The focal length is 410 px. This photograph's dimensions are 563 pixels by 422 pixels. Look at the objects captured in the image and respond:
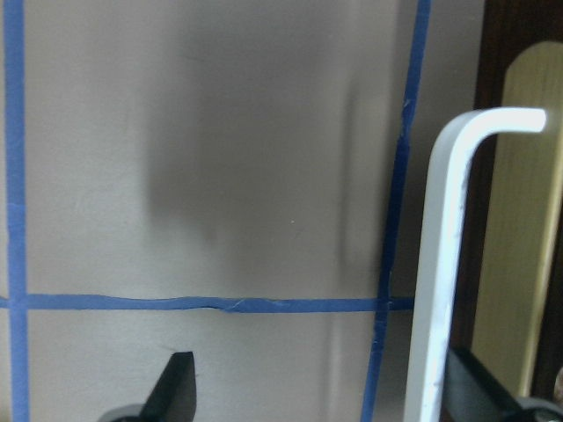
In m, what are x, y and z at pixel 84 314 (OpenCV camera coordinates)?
(-0.129, 0.066, 0.264)

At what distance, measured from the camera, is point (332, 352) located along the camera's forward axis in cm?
30.9

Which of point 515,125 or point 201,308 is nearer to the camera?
point 515,125

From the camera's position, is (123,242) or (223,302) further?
(223,302)

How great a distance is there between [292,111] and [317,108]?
17 millimetres

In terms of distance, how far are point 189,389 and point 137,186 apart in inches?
6.01

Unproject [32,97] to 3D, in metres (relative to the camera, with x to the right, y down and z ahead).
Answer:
(-0.144, -0.066, 0.233)

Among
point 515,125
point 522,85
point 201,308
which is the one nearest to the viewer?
point 515,125

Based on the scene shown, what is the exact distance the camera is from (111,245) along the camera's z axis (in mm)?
260

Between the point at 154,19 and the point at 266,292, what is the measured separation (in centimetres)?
18.8

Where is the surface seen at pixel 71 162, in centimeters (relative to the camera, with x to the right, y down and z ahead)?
(-12.8, -3.0, 24.5)

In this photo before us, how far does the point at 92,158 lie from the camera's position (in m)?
0.248

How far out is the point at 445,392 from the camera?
0.146 metres

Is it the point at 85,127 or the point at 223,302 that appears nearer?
the point at 85,127

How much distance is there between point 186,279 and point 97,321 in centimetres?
6.3

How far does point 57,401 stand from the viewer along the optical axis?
0.888 ft

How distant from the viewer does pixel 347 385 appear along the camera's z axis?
1.039 feet

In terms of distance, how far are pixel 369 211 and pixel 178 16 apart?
17.8 cm

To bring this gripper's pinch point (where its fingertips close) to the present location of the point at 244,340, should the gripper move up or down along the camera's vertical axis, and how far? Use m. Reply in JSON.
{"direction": "down", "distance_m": 0.034}

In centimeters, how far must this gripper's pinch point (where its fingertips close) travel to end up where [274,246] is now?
13.0

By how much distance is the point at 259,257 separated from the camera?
11.13 inches

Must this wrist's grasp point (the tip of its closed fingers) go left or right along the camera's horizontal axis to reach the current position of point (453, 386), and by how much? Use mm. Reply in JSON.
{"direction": "right", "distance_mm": 44}

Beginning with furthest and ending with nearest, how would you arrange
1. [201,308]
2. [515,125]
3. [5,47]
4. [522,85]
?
[201,308] → [5,47] → [522,85] → [515,125]

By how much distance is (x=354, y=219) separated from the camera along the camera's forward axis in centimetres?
29.3

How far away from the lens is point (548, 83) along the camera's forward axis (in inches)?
6.91

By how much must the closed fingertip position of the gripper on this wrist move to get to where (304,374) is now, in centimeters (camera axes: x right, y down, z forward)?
(0.3, 6.5, 14.7)

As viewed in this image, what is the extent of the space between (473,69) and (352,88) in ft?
0.307
